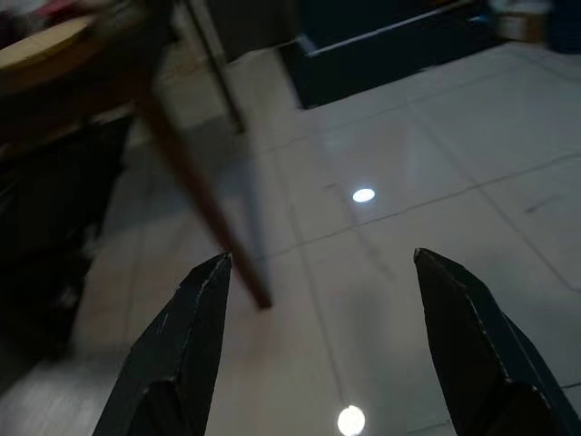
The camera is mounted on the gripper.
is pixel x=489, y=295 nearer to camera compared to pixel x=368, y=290 yes
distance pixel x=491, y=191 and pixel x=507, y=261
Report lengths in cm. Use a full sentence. The straight-line distance between pixel x=491, y=191 and pixel x=507, y=261 is 21.8 centimetres.
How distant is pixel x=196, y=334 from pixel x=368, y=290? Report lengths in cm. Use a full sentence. A string stretched from pixel x=368, y=290 to pixel x=196, y=334 would measure 87.2 centimetres.
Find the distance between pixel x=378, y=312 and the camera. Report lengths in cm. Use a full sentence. Pixel x=378, y=312 has a depth from the camera of 86.5 centimetres.
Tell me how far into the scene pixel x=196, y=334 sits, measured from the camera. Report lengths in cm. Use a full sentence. From the viewpoint of this photo, pixel x=196, y=334 is 7.8 centimetres away.
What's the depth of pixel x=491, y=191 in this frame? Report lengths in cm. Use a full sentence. Relative to the camera, pixel x=491, y=191 sits at a depth of 100.0 centimetres.
